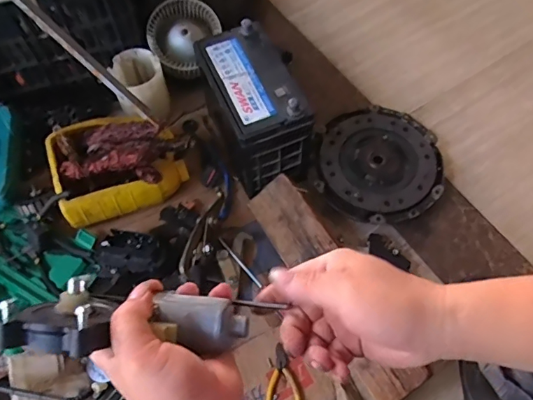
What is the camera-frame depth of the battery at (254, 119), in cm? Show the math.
Edge pixels: (231, 29), (295, 175)
Physical size across the line of sight ~ 28.7 cm
Size in the image = sqrt((295 - 231)**2 + (175 - 29)**2) = 159 px
Focal length ~ 480 px
Distance = focal length * physical size / size in the image = 480 * 28.7 / 159 = 86.6 cm
